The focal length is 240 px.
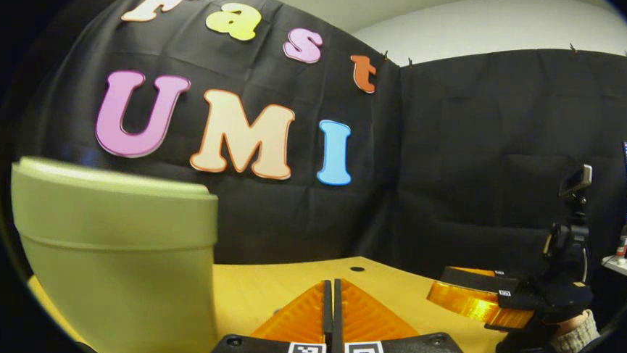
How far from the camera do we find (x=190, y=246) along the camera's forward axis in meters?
0.155

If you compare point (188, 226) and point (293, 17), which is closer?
point (188, 226)

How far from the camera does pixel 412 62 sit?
4.285 feet

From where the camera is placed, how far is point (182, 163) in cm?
61.8

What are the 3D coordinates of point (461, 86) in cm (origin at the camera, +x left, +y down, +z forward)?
(-76.4, -54.3, 95.4)

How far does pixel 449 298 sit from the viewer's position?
0.674ft

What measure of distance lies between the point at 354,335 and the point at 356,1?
105.87 inches

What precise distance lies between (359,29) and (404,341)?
2.976 metres

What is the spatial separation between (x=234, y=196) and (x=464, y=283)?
2.200ft

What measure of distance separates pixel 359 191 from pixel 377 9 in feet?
7.397

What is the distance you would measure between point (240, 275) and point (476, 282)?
63.5cm

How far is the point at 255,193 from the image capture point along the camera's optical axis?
758mm

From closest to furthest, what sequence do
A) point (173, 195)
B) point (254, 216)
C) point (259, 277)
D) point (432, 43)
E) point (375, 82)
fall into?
point (173, 195), point (259, 277), point (254, 216), point (375, 82), point (432, 43)

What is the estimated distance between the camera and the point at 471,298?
0.588ft

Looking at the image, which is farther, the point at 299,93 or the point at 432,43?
the point at 432,43

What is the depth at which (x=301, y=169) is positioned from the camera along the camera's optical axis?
86.0 cm

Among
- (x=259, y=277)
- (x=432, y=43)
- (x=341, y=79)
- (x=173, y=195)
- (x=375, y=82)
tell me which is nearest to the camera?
(x=173, y=195)

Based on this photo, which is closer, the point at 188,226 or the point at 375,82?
the point at 188,226

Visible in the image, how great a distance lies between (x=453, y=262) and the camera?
2.752ft

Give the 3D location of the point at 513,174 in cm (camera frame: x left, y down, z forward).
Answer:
(-81.7, -1.0, 69.4)

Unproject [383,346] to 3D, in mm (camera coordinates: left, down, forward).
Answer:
(-24, 73, 63)

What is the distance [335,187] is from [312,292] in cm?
82.2

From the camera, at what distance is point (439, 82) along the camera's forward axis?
1064mm
